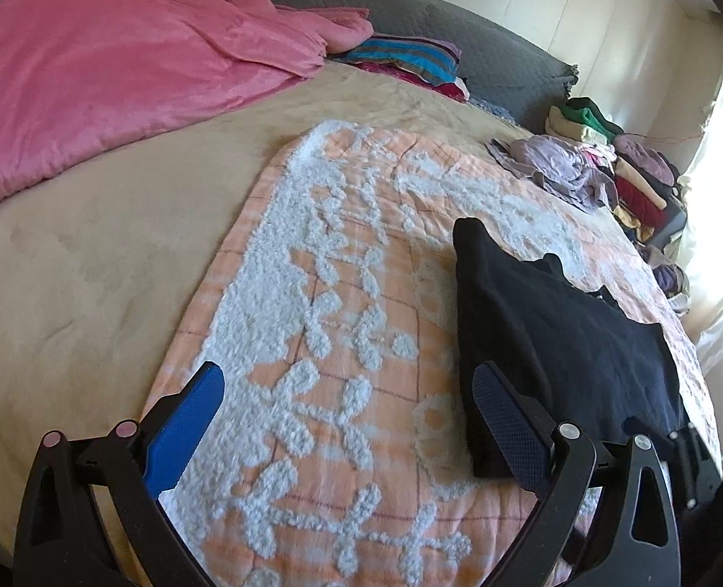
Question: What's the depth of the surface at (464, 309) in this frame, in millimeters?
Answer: The depth of the surface at (464, 309) is 222 millimeters.

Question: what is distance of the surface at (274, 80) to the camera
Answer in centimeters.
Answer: From where the picture was taken, the surface at (274, 80) is about 56 centimeters away.

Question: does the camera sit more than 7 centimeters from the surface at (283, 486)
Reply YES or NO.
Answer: YES

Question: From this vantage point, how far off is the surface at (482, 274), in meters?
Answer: In camera coordinates, the surface at (482, 274) has a depth of 0.24 meters.

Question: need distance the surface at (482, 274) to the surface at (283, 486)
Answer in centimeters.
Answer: distance from the surface at (482, 274) to the surface at (283, 486) is roughly 21 centimeters

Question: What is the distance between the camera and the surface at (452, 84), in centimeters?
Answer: The distance from the camera to the surface at (452, 84) is 131 centimeters.

